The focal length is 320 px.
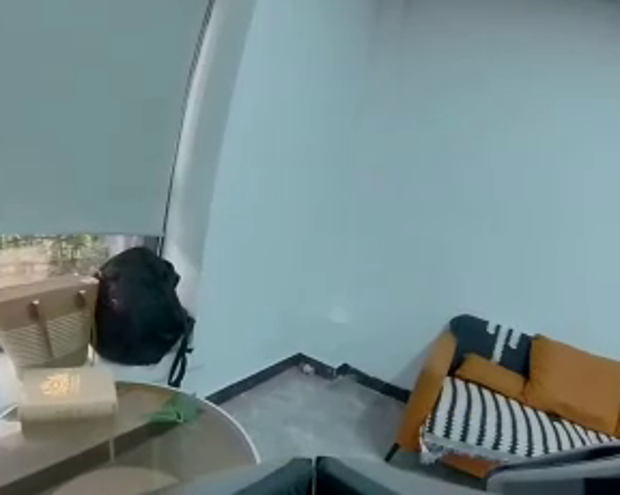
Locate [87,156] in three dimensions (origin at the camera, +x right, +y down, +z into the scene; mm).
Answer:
(-725, -320, 957)

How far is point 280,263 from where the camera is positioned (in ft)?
5.430

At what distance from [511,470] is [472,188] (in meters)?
1.868

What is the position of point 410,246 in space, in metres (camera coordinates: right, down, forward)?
(0.593, -0.015, 1.899)

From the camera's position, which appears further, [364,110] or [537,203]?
[364,110]

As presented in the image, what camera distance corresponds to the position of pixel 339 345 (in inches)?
81.44

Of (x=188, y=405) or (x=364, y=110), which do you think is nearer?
(x=188, y=405)

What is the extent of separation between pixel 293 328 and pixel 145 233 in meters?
1.079

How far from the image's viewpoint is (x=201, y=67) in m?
1.230

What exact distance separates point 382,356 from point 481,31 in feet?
6.985

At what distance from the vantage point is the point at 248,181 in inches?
52.17

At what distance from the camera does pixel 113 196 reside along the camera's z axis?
1067mm

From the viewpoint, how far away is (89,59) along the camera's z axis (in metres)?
0.879

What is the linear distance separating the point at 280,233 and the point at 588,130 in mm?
1770

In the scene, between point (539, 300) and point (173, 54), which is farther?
point (539, 300)

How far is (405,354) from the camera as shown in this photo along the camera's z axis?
1.900 metres

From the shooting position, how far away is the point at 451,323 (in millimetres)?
1742

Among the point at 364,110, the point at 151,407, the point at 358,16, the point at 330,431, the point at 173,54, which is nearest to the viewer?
the point at 151,407

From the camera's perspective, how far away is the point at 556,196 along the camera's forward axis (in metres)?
1.534

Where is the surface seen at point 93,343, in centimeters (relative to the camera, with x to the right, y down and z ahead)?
(-72.3, 29.9, 93.8)

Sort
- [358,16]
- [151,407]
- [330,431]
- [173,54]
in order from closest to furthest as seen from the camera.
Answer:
[151,407] → [173,54] → [330,431] → [358,16]

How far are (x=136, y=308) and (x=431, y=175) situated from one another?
1.665 metres

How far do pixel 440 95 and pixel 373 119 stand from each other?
42.6 cm
